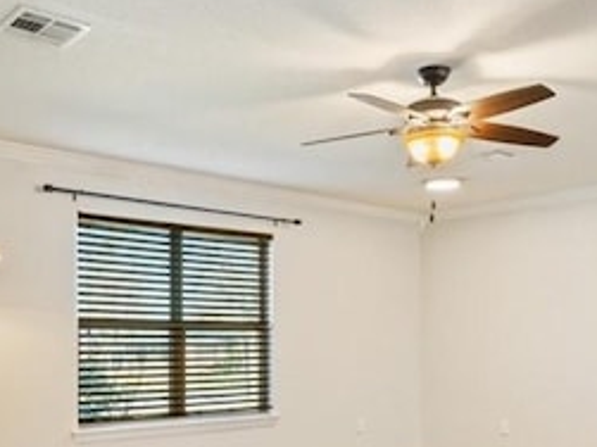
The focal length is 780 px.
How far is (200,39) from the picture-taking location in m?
3.54

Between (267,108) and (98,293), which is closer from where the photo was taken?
(267,108)

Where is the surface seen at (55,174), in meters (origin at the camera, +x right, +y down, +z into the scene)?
(-1.71, -0.33, 5.51)

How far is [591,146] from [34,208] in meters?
3.83

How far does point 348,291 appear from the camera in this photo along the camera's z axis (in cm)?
737

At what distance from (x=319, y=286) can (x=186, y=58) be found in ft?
12.1

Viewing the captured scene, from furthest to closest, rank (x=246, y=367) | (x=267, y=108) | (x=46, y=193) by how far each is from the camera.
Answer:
(x=246, y=367) → (x=46, y=193) → (x=267, y=108)

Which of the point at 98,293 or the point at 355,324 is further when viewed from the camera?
the point at 355,324

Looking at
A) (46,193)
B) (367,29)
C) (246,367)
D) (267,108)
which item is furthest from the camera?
(246,367)

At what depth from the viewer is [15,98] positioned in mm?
4345

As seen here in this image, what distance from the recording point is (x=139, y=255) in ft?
19.4

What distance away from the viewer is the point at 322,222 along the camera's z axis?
725 cm

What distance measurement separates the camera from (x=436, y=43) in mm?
3627

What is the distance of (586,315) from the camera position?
6735 millimetres

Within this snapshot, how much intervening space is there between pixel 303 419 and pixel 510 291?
90.2 inches

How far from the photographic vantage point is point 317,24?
3.41m

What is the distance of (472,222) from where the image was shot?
7.72 meters

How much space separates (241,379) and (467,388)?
7.85 feet

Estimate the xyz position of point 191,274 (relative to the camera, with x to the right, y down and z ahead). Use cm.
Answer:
(-86, 42, 621)

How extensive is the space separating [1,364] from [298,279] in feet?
9.15

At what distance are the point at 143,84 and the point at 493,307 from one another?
4.51 m

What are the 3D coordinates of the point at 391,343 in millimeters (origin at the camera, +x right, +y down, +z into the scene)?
(924, 1213, 7688)

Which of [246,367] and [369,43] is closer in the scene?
[369,43]
